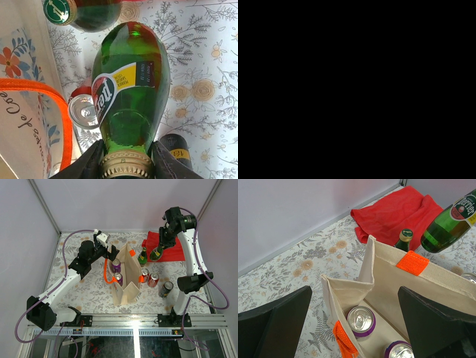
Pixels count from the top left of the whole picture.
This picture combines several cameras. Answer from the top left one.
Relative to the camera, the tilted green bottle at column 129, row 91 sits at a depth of 15.1cm.
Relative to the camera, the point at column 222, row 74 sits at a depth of 39.8cm.
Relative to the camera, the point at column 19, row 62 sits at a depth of 34.3cm.
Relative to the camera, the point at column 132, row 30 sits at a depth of 19.7cm.
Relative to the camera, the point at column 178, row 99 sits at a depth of 42.6cm.
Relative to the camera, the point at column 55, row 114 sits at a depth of 46.9cm.
